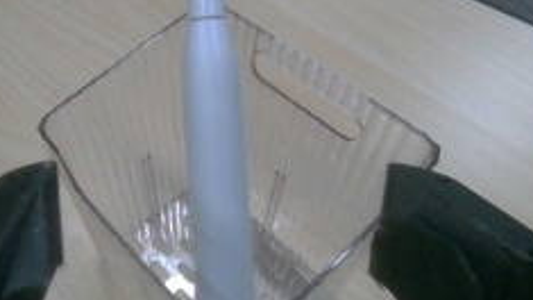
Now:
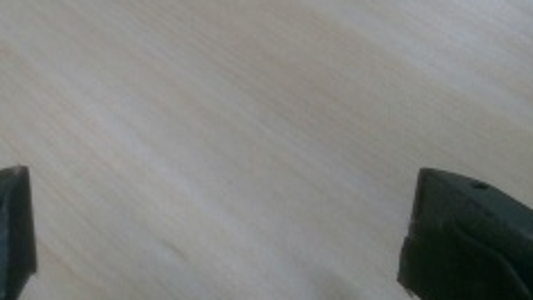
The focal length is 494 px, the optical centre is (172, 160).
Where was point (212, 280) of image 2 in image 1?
out of view
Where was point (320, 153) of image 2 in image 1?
out of view
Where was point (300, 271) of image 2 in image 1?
out of view
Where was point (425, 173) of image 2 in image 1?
on the gripper
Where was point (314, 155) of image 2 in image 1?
out of view
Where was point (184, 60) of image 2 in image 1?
out of view
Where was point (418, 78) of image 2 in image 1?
out of view
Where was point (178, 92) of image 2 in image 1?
out of view
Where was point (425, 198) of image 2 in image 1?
on the gripper
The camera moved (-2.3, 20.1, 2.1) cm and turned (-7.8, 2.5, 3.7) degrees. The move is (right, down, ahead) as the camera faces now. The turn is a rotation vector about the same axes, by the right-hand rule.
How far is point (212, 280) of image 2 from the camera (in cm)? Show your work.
Same point in image 1: out of view, so can't triangulate
Depth by eye ≈ 12.8 cm
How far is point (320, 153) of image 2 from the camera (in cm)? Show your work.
Same point in image 1: out of view, so can't triangulate
Depth by eye ≈ 14.5 cm
